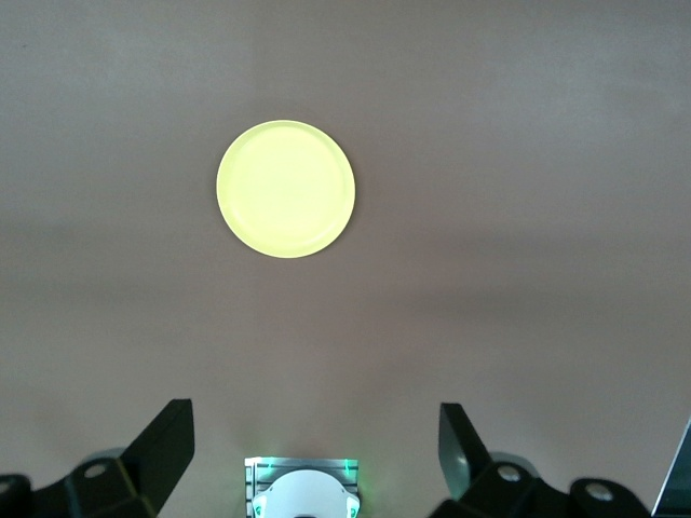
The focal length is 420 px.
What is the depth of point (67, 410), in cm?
66.5
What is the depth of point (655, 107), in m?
0.562
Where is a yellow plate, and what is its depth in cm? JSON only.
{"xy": [284, 182], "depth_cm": 57.0}
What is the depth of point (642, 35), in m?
0.534
